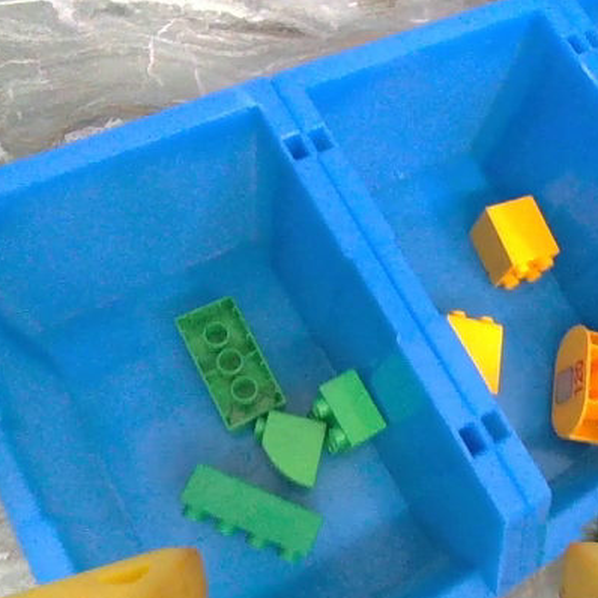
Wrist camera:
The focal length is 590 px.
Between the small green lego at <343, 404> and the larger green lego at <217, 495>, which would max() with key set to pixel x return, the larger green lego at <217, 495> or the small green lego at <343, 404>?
the small green lego

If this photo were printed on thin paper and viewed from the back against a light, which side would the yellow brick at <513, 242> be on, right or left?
left

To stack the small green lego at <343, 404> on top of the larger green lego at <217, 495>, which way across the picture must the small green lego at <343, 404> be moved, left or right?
left

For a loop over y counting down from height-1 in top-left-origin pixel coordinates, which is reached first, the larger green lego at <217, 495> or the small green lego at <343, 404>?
the larger green lego

